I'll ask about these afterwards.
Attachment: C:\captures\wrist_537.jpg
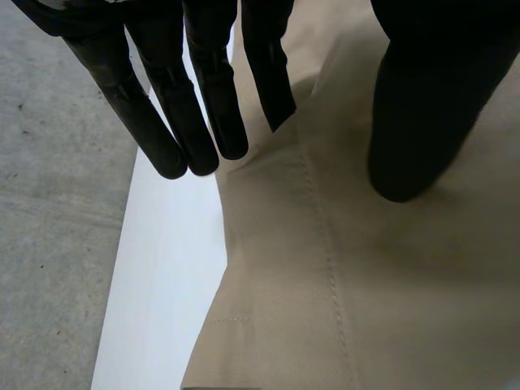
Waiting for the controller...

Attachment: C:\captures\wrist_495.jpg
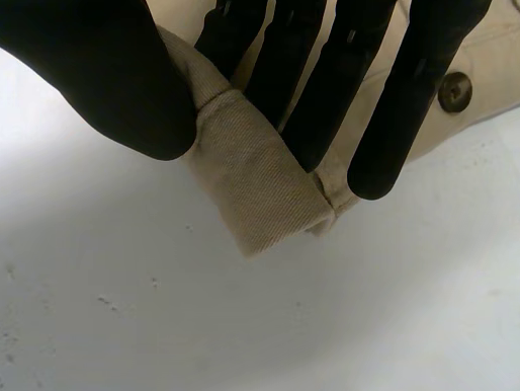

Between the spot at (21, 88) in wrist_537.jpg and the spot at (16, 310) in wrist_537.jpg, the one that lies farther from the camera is the spot at (21, 88) in wrist_537.jpg.
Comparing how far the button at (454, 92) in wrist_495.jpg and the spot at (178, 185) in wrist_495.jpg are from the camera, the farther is the button at (454, 92) in wrist_495.jpg.
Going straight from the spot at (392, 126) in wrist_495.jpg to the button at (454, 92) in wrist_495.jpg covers 4.4 inches.
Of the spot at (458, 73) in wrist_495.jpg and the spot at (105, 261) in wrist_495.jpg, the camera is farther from the spot at (458, 73) in wrist_495.jpg.
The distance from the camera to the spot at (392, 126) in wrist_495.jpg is 4.7 inches.
